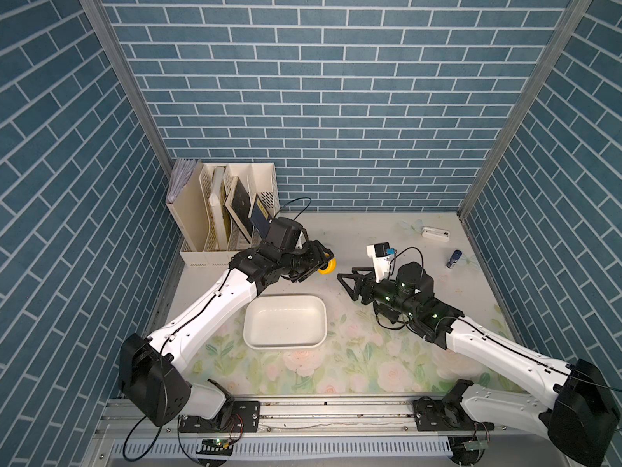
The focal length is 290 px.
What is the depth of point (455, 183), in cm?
117.2
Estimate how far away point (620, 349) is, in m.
0.630
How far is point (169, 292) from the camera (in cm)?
102.4
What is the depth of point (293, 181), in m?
1.147
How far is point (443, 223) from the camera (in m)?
1.216
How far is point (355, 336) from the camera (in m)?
0.894
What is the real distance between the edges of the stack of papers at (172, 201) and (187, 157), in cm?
20.2
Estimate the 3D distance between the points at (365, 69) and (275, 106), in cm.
29.5
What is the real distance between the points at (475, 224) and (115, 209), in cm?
129.4
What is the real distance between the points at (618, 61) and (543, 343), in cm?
73.0
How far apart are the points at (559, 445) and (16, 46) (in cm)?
116.0
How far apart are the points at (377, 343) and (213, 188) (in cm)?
71.2
